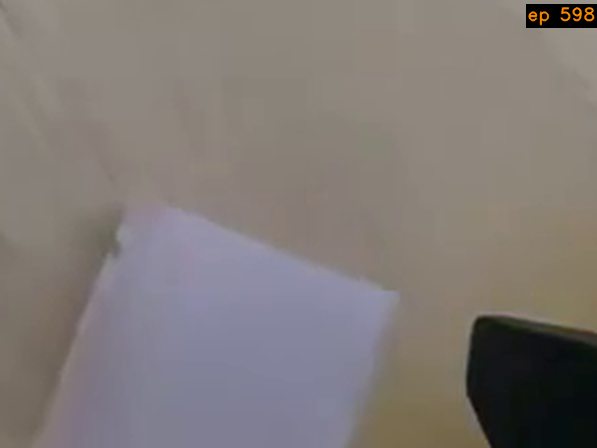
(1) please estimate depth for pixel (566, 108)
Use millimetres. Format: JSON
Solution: {"estimate_mm": 170}
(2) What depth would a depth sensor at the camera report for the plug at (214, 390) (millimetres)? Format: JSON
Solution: {"estimate_mm": 146}
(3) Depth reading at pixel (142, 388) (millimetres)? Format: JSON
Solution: {"estimate_mm": 141}
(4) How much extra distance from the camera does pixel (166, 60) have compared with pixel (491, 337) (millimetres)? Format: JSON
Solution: {"estimate_mm": 33}
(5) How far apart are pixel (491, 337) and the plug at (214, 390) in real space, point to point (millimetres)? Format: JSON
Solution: {"estimate_mm": 54}
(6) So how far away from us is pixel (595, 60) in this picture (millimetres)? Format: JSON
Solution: {"estimate_mm": 172}
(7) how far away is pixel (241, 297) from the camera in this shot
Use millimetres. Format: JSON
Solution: {"estimate_mm": 147}
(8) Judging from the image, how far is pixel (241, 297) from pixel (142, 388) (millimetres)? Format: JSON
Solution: {"estimate_mm": 22}
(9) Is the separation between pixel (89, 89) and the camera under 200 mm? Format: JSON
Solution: {"estimate": true}
